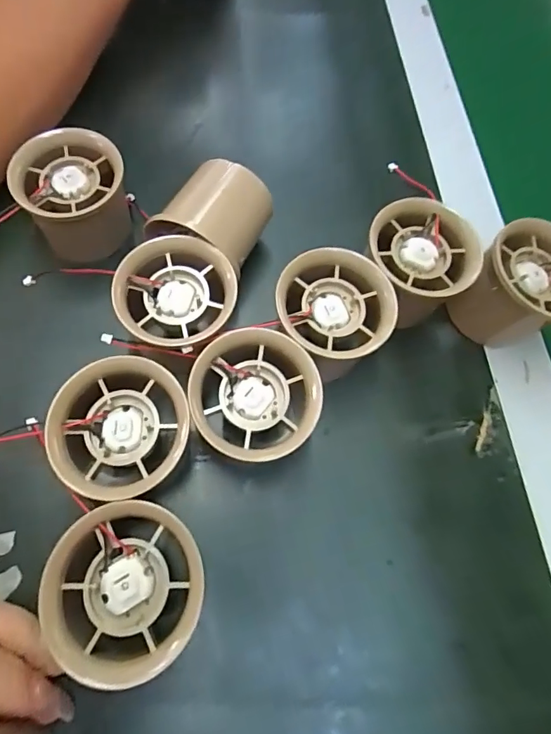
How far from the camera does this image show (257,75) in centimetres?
40.9

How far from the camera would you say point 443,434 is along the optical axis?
0.859 ft

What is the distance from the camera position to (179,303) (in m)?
0.221

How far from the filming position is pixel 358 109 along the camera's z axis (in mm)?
407

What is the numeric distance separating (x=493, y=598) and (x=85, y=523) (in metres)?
0.182

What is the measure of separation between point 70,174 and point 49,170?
0.014 meters

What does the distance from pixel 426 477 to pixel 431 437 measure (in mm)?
20

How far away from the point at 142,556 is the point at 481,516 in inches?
6.33

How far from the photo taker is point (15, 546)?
0.223 m

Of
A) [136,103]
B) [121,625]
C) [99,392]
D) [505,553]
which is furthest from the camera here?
[136,103]

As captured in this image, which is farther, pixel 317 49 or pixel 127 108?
pixel 127 108

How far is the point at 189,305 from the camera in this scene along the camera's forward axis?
0.727 feet

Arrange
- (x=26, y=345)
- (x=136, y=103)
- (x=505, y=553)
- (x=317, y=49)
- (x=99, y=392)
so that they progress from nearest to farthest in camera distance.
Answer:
(x=99, y=392)
(x=505, y=553)
(x=26, y=345)
(x=317, y=49)
(x=136, y=103)

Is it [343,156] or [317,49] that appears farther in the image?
[343,156]

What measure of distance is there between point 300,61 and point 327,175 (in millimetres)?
106

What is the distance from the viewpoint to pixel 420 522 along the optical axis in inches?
9.80

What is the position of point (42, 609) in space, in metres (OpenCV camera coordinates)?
(-0.081, 0.081, 0.176)

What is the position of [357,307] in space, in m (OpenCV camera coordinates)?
(0.039, -0.031, 0.230)

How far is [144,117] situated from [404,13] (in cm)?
25.1

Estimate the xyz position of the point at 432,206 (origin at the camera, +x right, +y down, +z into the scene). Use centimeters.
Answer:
(8.0, -8.4, 24.1)

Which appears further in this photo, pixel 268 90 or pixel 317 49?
pixel 268 90

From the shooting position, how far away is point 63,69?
0.810 ft

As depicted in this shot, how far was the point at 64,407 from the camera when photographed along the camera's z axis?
0.193 m
